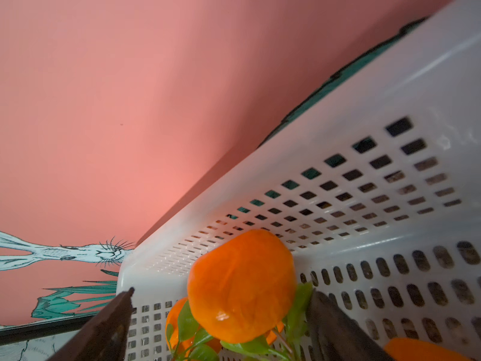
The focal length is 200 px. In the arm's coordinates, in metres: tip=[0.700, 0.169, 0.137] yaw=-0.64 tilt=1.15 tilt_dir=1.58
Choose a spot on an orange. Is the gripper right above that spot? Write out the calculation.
Orange: pixel (242, 285)
Where the gripper would land: (258, 296)
Error right in the image ≈ -0.006 m
Error up in the image ≈ 0.005 m
Image right, in the arm's axes = (cos(yaw), sin(yaw)) = (cos(-0.64), sin(-0.64)) = (0.802, -0.597)
Image up, in the arm's axes = (-sin(yaw), cos(yaw)) = (0.597, 0.802)
Move = error right × image right + error up × image up = -0.006 × (0.802, -0.597) + 0.005 × (0.597, 0.802) = (-0.002, 0.008) m
New position = tip + move = (0.700, 0.169) + (-0.002, 0.008) = (0.698, 0.177) m
Length of the move = √((-0.002)² + 0.008²) = 0.008 m
Lined up (within 0.02 m)? 0.008 < 0.02, so yes
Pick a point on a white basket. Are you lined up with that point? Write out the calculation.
White basket: pixel (416, 212)
Where the gripper would land: (258, 296)
Error right in the image ≈ 0.063 m
Error up in the image ≈ 0.039 m
Image right, in the arm's axes = (cos(yaw), sin(yaw)) = (cos(-0.64), sin(-0.64)) = (0.802, -0.597)
Image up, in the arm's axes = (-sin(yaw), cos(yaw)) = (0.597, 0.802)
Move = error right × image right + error up × image up = 0.063 × (0.802, -0.597) + 0.039 × (0.597, 0.802) = (0.074, -0.006) m
New position = tip + move = (0.700, 0.169) + (0.074, -0.006) = (0.774, 0.163) m
Length of the move = √(0.074² + (-0.006)²) = 0.074 m
Lined up (within 0.02 m)? 0.074 ≥ 0.02, so no
